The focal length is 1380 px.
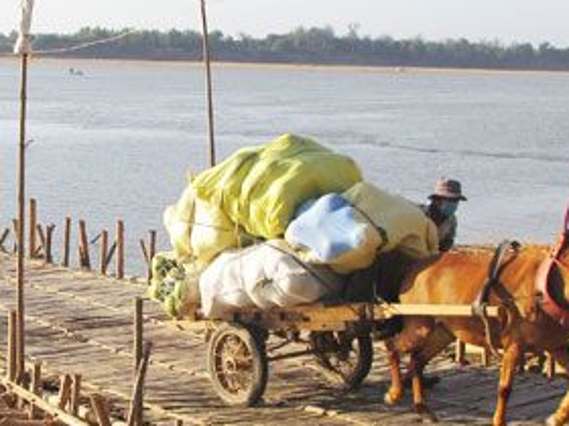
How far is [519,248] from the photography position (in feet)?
28.1

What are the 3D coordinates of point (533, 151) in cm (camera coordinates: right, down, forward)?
(937, -235, 5465)

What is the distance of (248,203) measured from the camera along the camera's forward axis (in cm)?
925

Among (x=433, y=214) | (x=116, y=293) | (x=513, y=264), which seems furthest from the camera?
(x=116, y=293)

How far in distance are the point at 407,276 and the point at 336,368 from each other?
1134 millimetres

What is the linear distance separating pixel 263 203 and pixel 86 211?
22.7 meters

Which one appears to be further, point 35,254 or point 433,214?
point 35,254

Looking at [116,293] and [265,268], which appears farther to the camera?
[116,293]

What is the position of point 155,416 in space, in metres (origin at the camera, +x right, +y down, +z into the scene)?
(-0.82, 1.30, 8.75)

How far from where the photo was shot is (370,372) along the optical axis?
10217 mm

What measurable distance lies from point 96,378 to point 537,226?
24.0 metres

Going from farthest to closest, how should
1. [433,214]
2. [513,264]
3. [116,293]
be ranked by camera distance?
[116,293] > [433,214] > [513,264]

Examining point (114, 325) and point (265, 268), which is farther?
point (114, 325)

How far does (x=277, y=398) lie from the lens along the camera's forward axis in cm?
930

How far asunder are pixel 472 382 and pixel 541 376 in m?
0.53

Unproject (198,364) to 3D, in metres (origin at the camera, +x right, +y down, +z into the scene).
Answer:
(-0.64, 1.13, 10.28)

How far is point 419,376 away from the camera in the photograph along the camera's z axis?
343 inches

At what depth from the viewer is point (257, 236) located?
9.40 metres

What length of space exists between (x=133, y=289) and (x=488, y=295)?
5.63 metres

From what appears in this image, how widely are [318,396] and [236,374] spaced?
0.57 m

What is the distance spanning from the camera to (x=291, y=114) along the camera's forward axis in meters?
73.1

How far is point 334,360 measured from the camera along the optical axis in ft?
32.6

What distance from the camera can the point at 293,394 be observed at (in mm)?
9411
